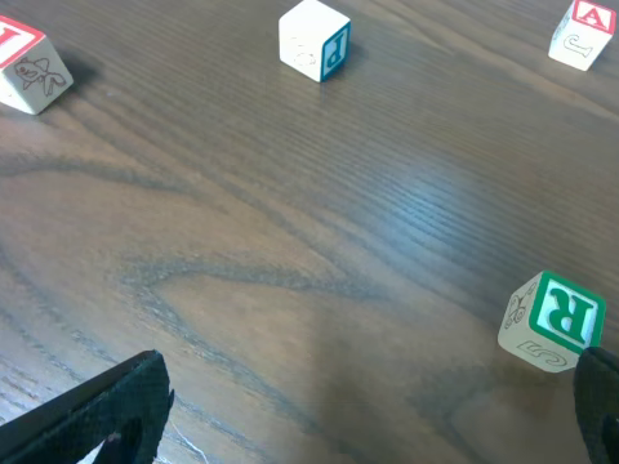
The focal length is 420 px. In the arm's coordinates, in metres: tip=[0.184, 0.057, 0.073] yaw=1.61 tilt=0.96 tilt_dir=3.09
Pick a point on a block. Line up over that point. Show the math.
Block: at (9, 59)
Where the gripper would land: (336, 421)
Gap right in the picture ≈ -0.162 m
Gap up in the picture ≈ 0.145 m
Picture right, in the arm's axes = (cos(yaw), sin(yaw)) = (cos(1.61), sin(1.61)) = (-0.039, 0.999)
Picture up, in the arm's axes = (-sin(yaw), cos(yaw)) = (-0.999, -0.039)
Move = gap right * picture right + gap up * picture up = -0.162 * (-0.039, 0.999) + 0.145 * (-0.999, -0.039) = (-0.139, -0.167) m
Goal = tip + move = (0.184, 0.057) + (-0.139, -0.167) = (0.045, -0.110) m
Length of the move = sqrt((-0.139)^2 + (-0.167)^2) = 0.217 m
Lined up before moving (within 0.02 m)? 0.217 >= 0.02, so no
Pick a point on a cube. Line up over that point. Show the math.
Cube: at (584, 31)
Where the gripper would land: (336, 421)
Gap right in the picture ≈ 0.150 m
Gap up in the picture ≈ 0.234 m
Picture right, in the arm's axes = (cos(yaw), sin(yaw)) = (cos(1.61), sin(1.61)) = (-0.039, 0.999)
Picture up, in the arm's axes = (-sin(yaw), cos(yaw)) = (-0.999, -0.039)
Move = gap right * picture right + gap up * picture up = 0.150 * (-0.039, 0.999) + 0.234 * (-0.999, -0.039) = (-0.240, 0.141) m
Goal = tip + move = (0.184, 0.057) + (-0.240, 0.141) = (-0.056, 0.198) m
Length of the move = sqrt((-0.240)^2 + 0.141^2) = 0.278 m
Lined up before moving (within 0.02 m)? 0.278 >= 0.02, so no
